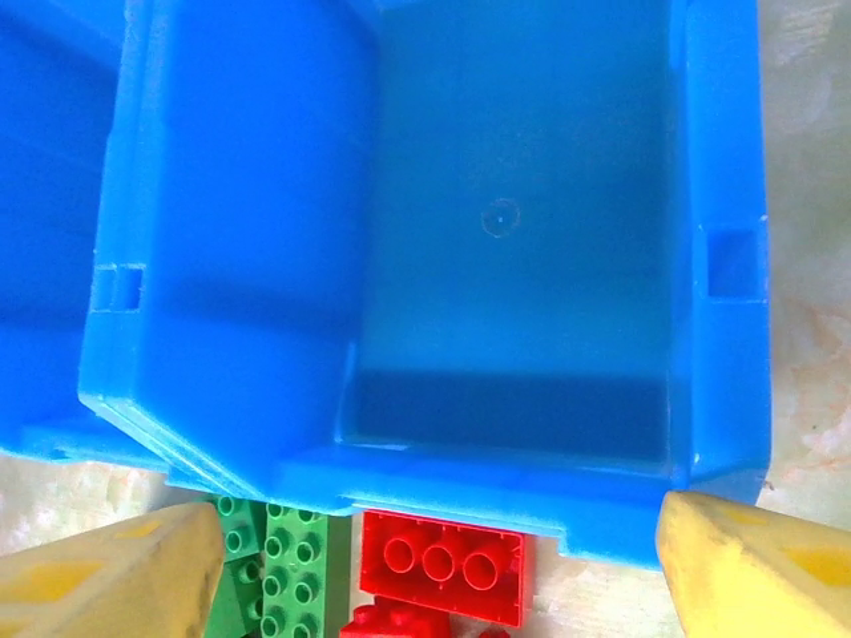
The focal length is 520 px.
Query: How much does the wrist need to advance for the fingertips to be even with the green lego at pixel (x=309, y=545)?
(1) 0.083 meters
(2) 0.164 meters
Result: (1)
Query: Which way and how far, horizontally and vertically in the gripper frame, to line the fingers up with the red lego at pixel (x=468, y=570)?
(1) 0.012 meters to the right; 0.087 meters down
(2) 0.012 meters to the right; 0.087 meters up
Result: (1)
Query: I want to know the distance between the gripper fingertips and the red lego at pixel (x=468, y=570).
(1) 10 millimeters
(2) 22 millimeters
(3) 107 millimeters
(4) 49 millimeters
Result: (3)
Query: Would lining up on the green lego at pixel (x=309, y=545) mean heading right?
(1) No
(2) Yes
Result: (1)
